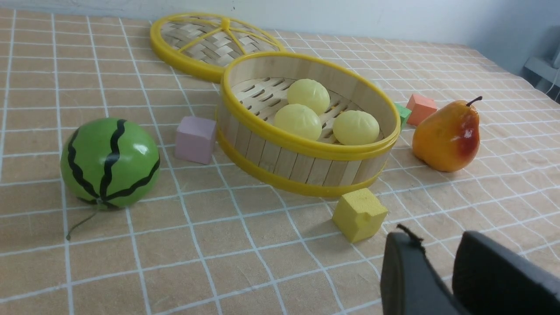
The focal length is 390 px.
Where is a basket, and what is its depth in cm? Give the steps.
Location: (320, 169)
Edges: (222, 100), (389, 151)
Apparent span = sqrt((389 - 222)**2 + (151 - 100)**2) = 175 px
Actual span ~ 19.2 cm
Distance = focal length * actual span / apparent span = 390 * 19.2 / 175 = 42.8 cm
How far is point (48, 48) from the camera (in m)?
0.53
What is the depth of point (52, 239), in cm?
31.2
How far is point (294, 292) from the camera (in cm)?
32.8
